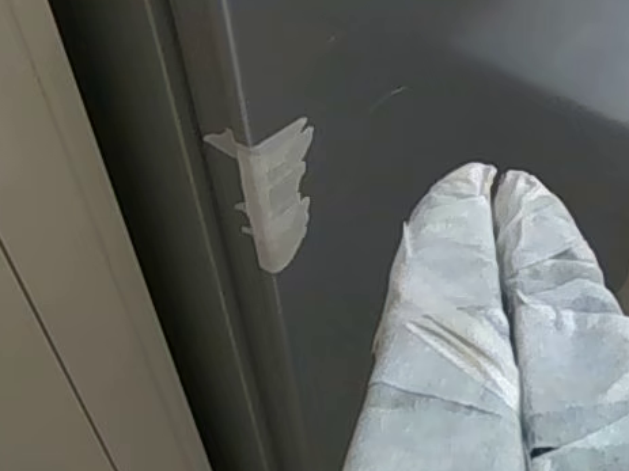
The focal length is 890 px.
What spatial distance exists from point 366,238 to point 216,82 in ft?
0.625

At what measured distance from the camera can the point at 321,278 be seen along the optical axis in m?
0.576

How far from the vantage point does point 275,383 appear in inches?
24.89

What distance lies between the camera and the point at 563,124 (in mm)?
772

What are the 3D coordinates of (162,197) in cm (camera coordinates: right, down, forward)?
(-9.0, -2.3, 55.1)

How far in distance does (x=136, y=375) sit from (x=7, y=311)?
5.35 inches

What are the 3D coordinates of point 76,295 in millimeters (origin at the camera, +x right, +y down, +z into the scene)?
(-139, 35, 545)

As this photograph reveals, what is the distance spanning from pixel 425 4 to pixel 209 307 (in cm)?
24.5

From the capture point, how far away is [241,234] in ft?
1.727

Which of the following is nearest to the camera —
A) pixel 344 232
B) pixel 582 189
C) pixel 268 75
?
pixel 268 75

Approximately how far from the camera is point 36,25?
0.438m

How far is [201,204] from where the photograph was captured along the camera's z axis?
0.534 m

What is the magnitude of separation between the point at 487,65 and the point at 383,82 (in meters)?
0.122

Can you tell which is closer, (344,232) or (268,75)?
(268,75)

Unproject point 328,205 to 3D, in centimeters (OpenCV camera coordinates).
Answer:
(0.9, -1.8, 53.9)

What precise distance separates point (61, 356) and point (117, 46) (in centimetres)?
19.9

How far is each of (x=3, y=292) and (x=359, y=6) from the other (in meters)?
0.246

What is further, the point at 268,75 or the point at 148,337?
the point at 148,337

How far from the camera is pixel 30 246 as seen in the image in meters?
0.502

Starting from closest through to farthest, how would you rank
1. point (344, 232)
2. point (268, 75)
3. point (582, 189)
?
point (268, 75) < point (344, 232) < point (582, 189)

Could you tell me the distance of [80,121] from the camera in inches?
19.18

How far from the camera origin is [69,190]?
50.3 cm

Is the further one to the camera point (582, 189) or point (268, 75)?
point (582, 189)
